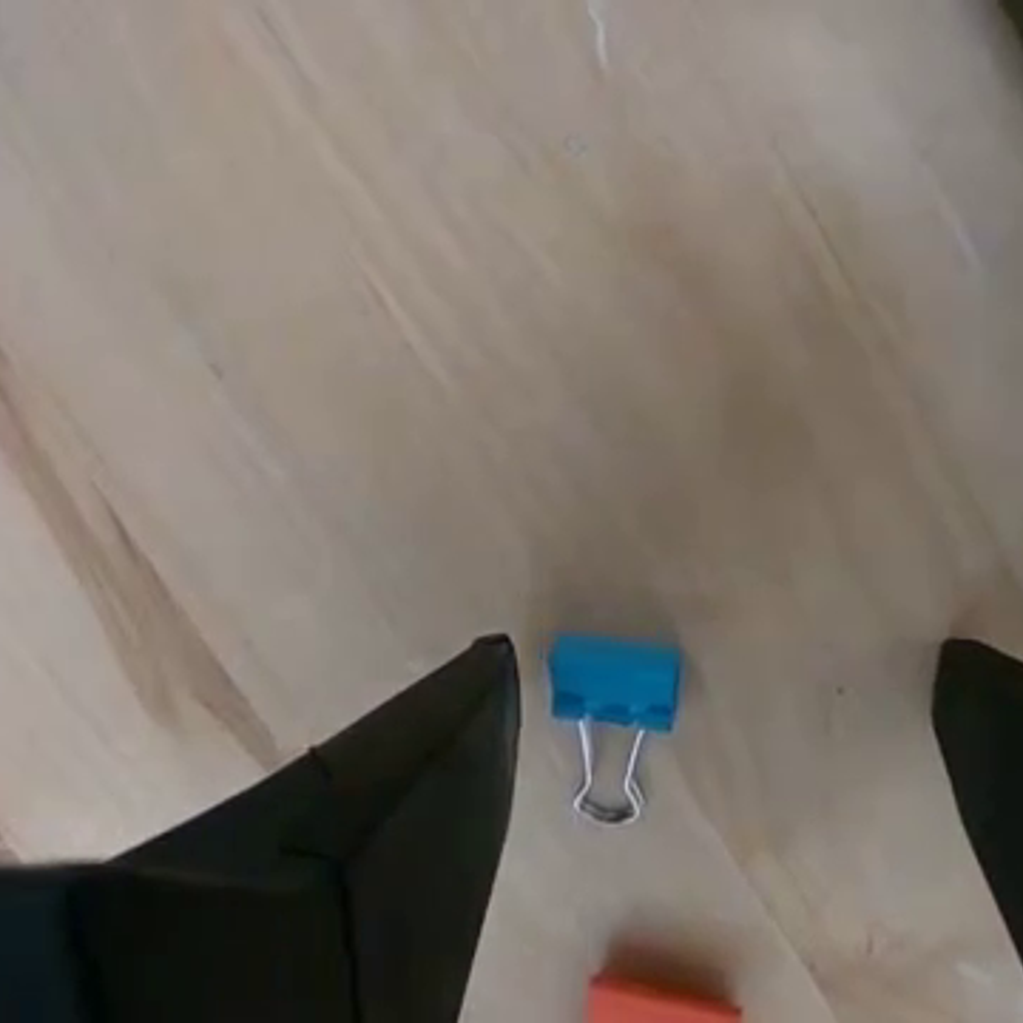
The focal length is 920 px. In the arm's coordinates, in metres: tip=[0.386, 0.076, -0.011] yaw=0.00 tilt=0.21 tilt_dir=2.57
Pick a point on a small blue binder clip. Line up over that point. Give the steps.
Small blue binder clip: pixel (618, 677)
Where the gripper would land: (727, 668)
Gap right in the picture ~ -0.012 m
Gap up in the picture ~ -0.001 m
Picture right, in the arm's axes = (cos(yaw), sin(yaw)) = (cos(0.00), sin(0.00)) = (1.000, 0.000)
Picture up, in the arm's axes = (-sin(yaw), cos(yaw)) = (0.000, 1.000)
Move = gap right * picture right + gap up * picture up = -0.012 * (1.000, 0.000) + (-0.001) * (0.000, 1.000) = (-0.012, -0.001) m
Target = tip + move = (0.386, 0.076) + (-0.012, -0.001) = (0.374, 0.075) m
Distance to move = sqrt((-0.012)**2 + (-0.001)**2) = 0.012 m
Lined up already (within 0.02 m)? 0.012 < 0.02, so yes
